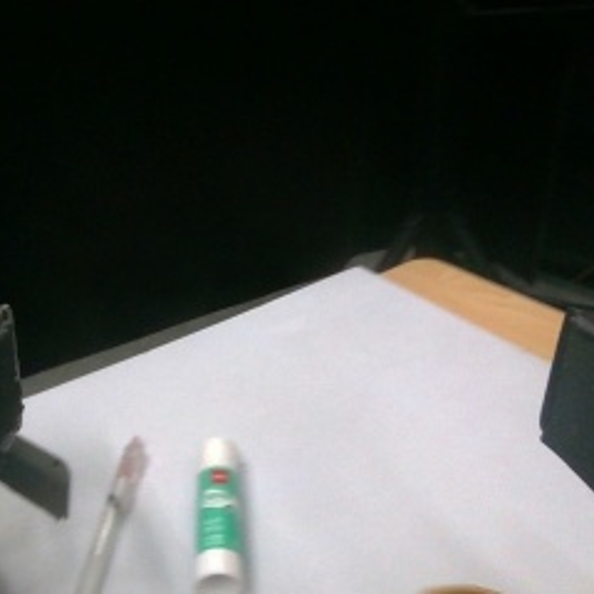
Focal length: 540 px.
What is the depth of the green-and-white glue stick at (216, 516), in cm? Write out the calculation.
Actual size: about 2.7 cm
Endpoints: (196, 516), (243, 516)
Apparent size = 243 - 196 = 47 px
Distance = focal length * actual size / apparent size = 540 * 2.7 / 47 = 31.0 cm
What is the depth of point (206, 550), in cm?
28.4
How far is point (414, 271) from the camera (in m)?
0.590
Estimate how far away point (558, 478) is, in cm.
31.8
